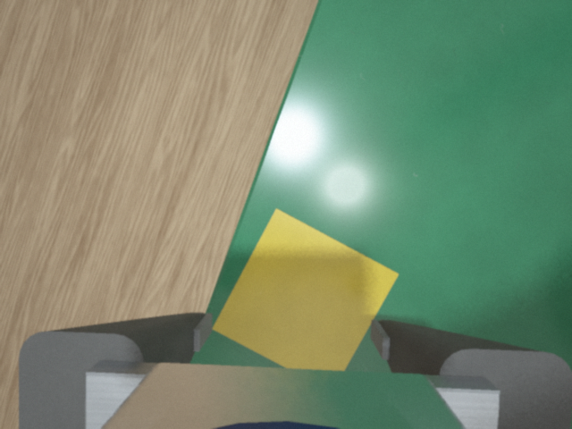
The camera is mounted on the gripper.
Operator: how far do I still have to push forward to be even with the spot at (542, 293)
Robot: 0.03 meters
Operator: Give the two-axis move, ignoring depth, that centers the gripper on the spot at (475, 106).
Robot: 0.09 meters to the right, 0.09 meters up
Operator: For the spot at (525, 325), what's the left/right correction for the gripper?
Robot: 0.11 meters to the right
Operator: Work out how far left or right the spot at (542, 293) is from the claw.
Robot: 0.12 meters to the right
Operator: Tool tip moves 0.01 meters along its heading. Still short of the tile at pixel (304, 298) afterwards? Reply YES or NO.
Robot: YES
